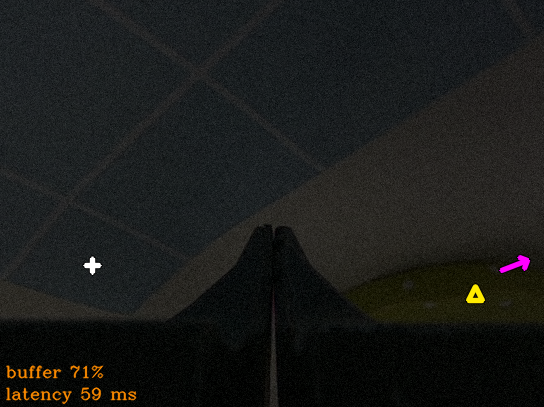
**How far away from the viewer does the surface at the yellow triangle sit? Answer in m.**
Roughly 0.232 m.

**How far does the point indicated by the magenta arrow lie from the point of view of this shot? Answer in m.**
Roughly 0.258 m.

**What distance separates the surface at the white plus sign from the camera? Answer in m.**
Roughly 0.230 m.

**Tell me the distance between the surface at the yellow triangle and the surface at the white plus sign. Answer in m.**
Roughly 0.186 m.

